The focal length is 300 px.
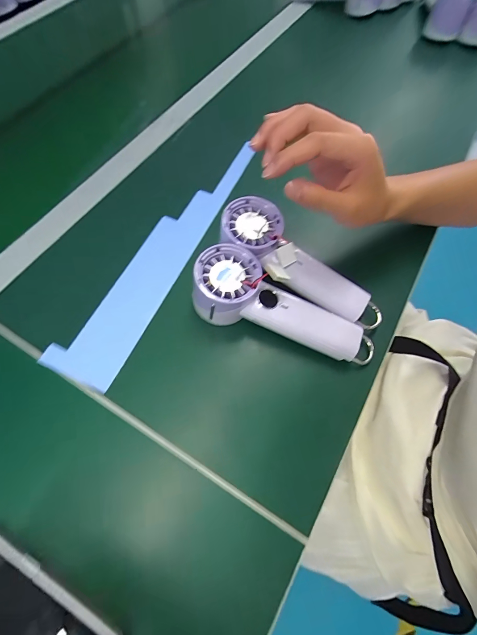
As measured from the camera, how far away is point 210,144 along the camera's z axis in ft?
1.576

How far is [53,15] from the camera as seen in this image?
615mm

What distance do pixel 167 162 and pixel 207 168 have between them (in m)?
0.065

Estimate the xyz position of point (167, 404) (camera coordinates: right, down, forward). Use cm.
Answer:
(-7.5, 9.2, 31.9)

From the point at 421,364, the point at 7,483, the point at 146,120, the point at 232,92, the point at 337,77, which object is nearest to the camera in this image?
the point at 7,483

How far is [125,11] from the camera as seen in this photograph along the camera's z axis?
0.739 metres

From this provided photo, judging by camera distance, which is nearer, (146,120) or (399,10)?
(399,10)

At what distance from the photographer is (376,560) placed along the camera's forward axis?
0.347 m

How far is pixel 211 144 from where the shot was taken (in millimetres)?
482

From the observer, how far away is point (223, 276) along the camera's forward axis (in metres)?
0.287

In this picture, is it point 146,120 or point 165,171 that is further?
point 146,120

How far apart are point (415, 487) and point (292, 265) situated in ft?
0.886

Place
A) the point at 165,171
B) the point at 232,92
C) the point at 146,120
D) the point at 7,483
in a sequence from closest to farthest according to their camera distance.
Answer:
the point at 7,483 → the point at 165,171 → the point at 232,92 → the point at 146,120

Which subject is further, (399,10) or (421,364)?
(399,10)

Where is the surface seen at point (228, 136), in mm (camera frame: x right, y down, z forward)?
(-16, -299, 498)

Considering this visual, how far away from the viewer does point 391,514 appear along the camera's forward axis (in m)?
0.327

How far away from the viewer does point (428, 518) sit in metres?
0.305

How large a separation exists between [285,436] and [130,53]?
1.042 meters

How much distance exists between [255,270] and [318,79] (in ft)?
1.744

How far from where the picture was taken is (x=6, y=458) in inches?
11.63

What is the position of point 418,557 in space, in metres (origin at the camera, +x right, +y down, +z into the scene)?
(0.184, 0.246, 0.309)

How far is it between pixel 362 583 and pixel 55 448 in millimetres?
407

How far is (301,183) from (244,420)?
23.4 cm
